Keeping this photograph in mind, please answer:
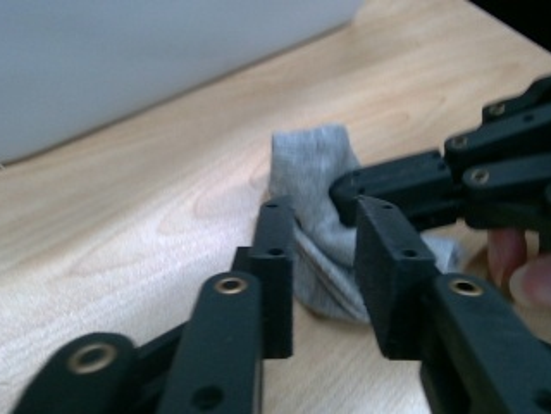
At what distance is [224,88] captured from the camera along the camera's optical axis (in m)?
0.20

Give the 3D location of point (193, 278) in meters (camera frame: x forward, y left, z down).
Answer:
(0.130, 0.028, 0.025)

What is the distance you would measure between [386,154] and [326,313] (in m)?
0.11

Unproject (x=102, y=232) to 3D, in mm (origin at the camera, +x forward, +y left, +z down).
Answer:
(133, 60, 9)

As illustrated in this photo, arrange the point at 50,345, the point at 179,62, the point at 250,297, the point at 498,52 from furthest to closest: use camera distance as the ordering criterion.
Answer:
the point at 498,52, the point at 179,62, the point at 50,345, the point at 250,297

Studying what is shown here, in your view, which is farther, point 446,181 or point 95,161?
point 95,161

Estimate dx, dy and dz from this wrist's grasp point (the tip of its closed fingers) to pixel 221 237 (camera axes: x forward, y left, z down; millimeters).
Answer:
(30, 34, 4)

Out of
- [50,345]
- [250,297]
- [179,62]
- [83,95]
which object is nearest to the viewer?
[250,297]

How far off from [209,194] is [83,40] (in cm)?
6.8

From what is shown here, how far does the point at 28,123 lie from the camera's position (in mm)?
131

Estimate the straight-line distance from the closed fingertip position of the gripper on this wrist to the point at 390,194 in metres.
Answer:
0.03

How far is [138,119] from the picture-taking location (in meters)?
0.17

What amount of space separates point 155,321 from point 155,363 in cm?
6.0

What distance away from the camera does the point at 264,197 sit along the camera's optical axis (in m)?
0.16

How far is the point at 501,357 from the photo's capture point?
49 millimetres

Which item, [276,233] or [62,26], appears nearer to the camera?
[276,233]

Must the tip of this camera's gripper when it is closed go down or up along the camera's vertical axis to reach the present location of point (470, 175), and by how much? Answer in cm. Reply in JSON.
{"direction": "up", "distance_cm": 1.7}

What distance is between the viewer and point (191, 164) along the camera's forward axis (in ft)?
0.53

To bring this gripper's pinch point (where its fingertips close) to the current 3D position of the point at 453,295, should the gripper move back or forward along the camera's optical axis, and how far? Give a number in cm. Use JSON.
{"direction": "back", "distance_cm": 5.1}

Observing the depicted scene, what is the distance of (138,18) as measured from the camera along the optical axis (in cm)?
13.4

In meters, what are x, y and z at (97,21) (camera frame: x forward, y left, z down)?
(0.124, 0.058, -0.060)

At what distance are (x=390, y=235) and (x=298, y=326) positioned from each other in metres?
0.07

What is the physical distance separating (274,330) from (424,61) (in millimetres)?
283

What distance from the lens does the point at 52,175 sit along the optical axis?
14.1 cm

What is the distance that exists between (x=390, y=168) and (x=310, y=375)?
0.231 feet

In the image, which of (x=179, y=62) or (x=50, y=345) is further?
(x=179, y=62)

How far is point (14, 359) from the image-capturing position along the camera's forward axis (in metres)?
0.10
